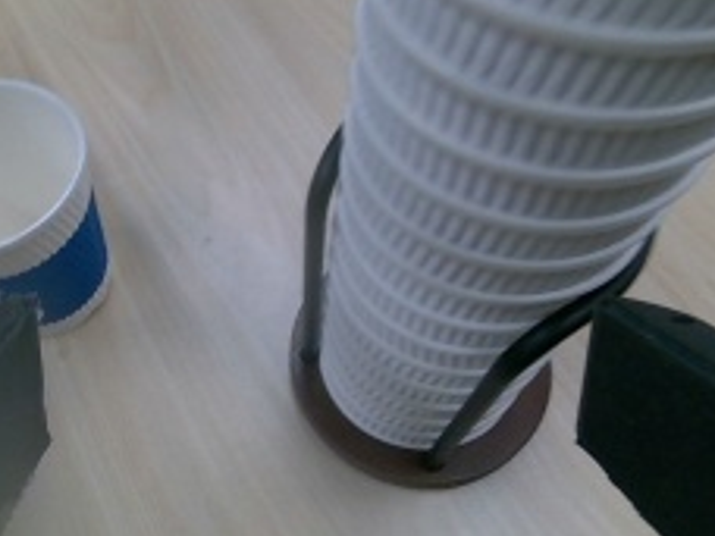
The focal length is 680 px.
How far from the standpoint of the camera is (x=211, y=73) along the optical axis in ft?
1.23

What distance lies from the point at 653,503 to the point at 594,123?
0.195 ft

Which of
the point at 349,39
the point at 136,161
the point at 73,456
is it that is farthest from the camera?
the point at 349,39

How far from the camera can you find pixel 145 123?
0.35 meters

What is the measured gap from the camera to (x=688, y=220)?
35.2 cm

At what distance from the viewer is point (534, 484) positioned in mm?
281

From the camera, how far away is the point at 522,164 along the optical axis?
0.419 ft

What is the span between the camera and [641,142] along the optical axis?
0.406 ft

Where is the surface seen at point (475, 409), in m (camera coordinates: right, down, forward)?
(0.034, 0.042, 0.208)

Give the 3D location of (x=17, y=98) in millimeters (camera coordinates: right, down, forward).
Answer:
(-130, -65, 246)

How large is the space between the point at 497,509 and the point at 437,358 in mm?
108

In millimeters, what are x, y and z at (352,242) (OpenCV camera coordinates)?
(-2, -7, 185)

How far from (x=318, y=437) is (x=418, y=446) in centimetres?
4.3

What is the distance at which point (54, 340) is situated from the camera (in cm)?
28.9

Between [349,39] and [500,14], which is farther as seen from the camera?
[349,39]

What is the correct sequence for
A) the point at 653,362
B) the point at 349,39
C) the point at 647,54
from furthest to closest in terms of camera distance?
1. the point at 349,39
2. the point at 647,54
3. the point at 653,362

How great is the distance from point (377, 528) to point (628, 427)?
194 mm

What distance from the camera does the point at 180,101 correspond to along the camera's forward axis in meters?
0.36

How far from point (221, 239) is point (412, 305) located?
0.17 metres

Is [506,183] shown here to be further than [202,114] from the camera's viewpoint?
No

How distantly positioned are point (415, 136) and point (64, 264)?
165 mm

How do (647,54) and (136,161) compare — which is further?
(136,161)

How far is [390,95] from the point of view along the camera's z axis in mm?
136
